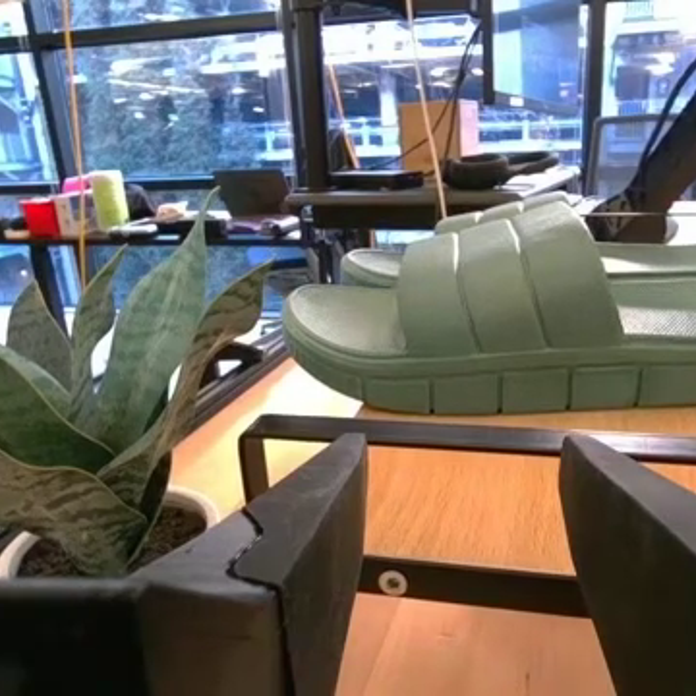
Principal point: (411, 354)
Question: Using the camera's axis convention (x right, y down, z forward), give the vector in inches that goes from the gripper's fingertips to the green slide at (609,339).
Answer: (2.6, -1.0, 5.2)

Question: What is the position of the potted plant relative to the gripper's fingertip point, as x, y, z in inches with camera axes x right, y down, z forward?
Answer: (-5.8, 0.6, 5.0)

